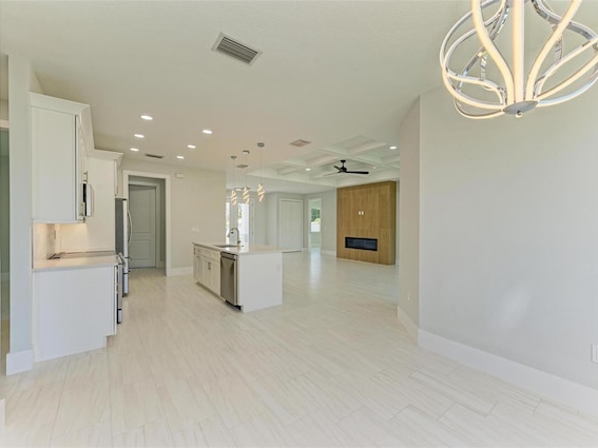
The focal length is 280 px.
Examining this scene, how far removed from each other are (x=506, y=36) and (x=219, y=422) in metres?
3.34

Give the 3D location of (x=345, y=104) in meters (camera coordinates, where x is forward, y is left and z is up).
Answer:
(3.22, -0.55, 1.40)

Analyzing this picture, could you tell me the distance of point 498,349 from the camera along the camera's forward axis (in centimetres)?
228

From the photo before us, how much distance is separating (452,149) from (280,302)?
3.17 m

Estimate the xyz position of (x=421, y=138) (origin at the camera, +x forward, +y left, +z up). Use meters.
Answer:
(2.90, -1.31, 0.91)

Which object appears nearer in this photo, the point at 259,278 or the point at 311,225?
the point at 259,278

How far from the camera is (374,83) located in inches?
107

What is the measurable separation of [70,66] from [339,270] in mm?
6450

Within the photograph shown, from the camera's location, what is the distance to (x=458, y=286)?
2.56 meters

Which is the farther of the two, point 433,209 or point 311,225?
point 311,225

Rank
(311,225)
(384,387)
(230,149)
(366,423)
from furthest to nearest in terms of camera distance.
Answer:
(311,225) → (230,149) → (384,387) → (366,423)

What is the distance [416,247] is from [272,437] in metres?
2.27

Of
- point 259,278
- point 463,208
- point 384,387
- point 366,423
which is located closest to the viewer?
point 366,423

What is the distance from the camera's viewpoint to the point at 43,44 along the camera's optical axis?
7.39 feet

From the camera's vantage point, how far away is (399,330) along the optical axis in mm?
3264

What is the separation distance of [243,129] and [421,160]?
256 cm

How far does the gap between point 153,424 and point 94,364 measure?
3.89 feet

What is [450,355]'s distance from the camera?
2573mm

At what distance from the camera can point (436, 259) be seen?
9.05 feet

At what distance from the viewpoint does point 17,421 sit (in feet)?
5.92

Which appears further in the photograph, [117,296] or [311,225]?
[311,225]

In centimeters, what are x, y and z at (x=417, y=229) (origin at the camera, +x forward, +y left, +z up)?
(303, -132, -6)

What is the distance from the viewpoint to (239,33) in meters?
2.06
